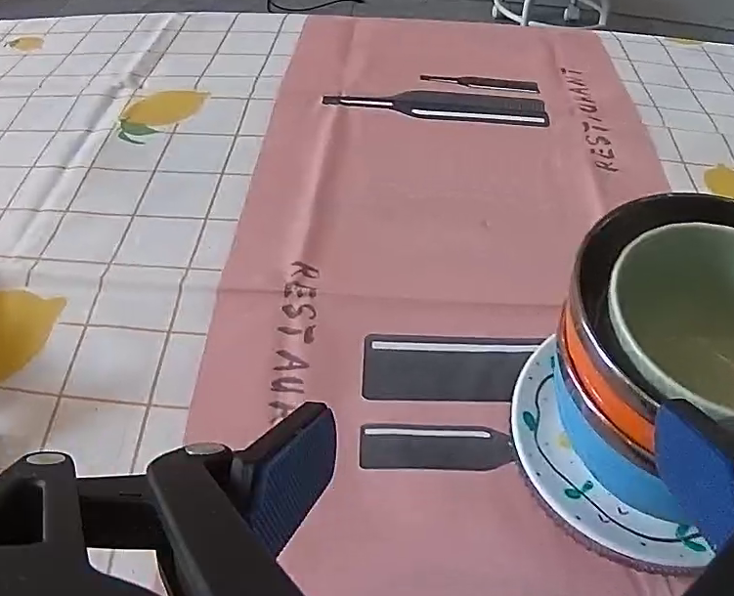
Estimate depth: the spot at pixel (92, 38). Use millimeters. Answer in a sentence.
In camera coordinates, the spot at pixel (92, 38) has a depth of 652 millimeters.
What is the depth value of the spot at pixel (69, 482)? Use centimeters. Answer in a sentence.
The z-distance from the camera to the spot at pixel (69, 482) is 9.1 centimeters.
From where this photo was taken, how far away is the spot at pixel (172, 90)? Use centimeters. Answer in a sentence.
The range from the camera to the spot at pixel (172, 90) is 56.9 centimeters.
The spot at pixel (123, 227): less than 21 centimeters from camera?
no
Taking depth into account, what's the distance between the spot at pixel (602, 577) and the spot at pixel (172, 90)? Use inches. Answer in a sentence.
The 3D distance between the spot at pixel (602, 577) and the spot at pixel (172, 90) comes to 18.9 inches.
